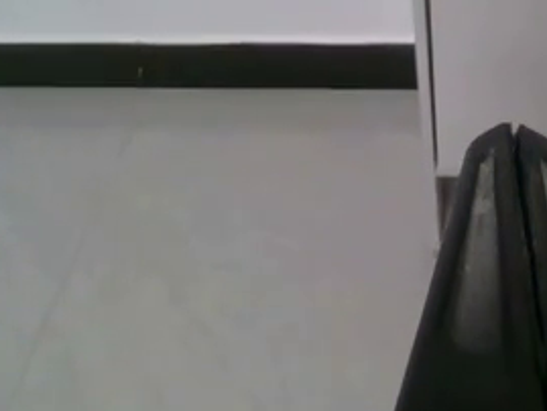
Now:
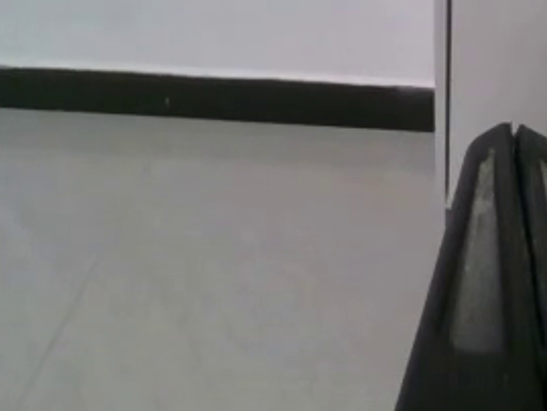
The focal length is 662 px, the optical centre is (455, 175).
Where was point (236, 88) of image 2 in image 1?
[211, 54]
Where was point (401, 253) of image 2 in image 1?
[393, 219]
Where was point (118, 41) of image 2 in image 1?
[81, 11]
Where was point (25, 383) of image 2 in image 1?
[16, 375]
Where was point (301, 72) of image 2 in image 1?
[278, 33]
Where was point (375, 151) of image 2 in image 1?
[361, 113]
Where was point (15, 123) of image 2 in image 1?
out of view
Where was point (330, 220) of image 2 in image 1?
[318, 189]
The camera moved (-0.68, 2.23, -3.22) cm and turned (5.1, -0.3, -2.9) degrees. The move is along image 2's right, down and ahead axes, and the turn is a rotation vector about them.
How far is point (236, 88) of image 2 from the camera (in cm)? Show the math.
In image 1: (211, 54)
Lens distortion: small
Corrected for the turn = (211, 54) rotated by (-5.1, 0.3, 2.9) degrees = (223, 102)
Shift in y = 102 − 88 = 14 px
Pixels from centre = 102 − 175 = -73 px
Depth = (focal length × move down − pixels from centre × move ahead) ÷ shift = (662 × 2.23 − (-73) × (-3.22)) ÷ 14 = (1476.26 − 235.06) ÷ 14 = 1241.2 ÷ 14 = 88.7 cm
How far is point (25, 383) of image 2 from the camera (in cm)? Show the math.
In image 1: (16, 375)
Lens distortion: small
Corrected for the turn = (16, 375) rotated by (-5.1, 0.3, 2.9) degrees = (-3, 417)
Shift in y = 417 − 383 = 34 px
Pixels from centre = 417 − 175 = 242 px
Depth = (focal length × move down − pixels from centre × move ahead) ÷ shift = (662 × 2.23 − 242 × (-3.22)) ÷ 34 = (1476.26 − (-779.24)) ÷ 34 = 2255.5 ÷ 34 = 66.3 cm
